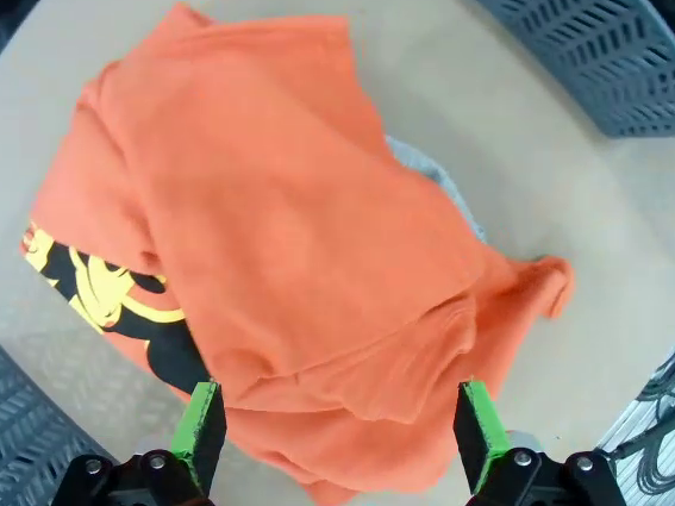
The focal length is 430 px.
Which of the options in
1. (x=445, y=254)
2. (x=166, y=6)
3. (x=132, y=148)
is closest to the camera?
(x=132, y=148)

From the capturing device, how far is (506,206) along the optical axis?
10.96 inches

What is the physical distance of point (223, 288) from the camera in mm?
190

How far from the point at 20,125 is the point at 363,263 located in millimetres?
265

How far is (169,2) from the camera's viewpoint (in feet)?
0.80

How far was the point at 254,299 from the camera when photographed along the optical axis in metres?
0.19

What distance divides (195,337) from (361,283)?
8.2 cm

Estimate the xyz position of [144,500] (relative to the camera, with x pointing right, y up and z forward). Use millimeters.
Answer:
(-46, -60, 85)

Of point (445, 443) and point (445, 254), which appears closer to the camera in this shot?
point (445, 254)

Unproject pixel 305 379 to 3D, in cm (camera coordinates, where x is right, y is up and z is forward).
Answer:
(-1.6, -6.2, 20.7)

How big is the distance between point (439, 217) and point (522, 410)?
0.19 metres

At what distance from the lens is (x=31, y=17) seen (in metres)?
0.23

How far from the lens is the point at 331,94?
0.22 meters

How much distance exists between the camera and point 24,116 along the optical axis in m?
0.24

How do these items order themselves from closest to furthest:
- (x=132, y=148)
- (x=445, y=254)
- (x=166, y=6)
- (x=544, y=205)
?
(x=132, y=148)
(x=445, y=254)
(x=166, y=6)
(x=544, y=205)

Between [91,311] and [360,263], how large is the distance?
5.67 inches

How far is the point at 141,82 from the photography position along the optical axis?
186mm

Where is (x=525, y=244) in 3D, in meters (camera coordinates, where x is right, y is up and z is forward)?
(0.132, 0.006, 0.283)

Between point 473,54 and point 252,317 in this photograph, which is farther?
point 473,54

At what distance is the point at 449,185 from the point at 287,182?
0.338 ft

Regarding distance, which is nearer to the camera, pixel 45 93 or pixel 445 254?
pixel 445 254

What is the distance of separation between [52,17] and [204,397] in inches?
11.77

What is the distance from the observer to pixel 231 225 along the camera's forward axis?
7.42 inches
